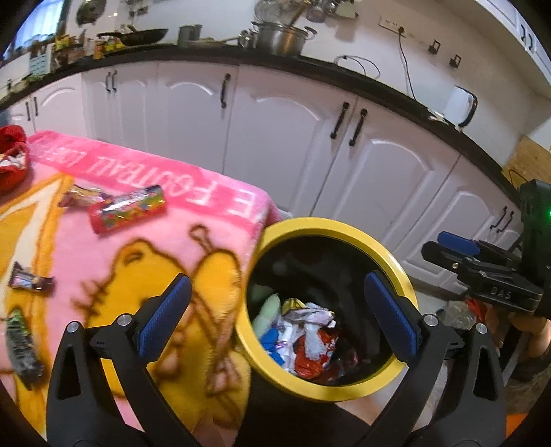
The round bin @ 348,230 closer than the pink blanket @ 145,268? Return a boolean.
false
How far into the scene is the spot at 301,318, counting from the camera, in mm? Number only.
404
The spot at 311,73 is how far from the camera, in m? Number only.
0.501
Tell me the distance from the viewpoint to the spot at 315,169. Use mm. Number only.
707
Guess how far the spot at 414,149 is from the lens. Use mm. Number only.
537
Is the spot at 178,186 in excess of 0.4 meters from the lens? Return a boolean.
false
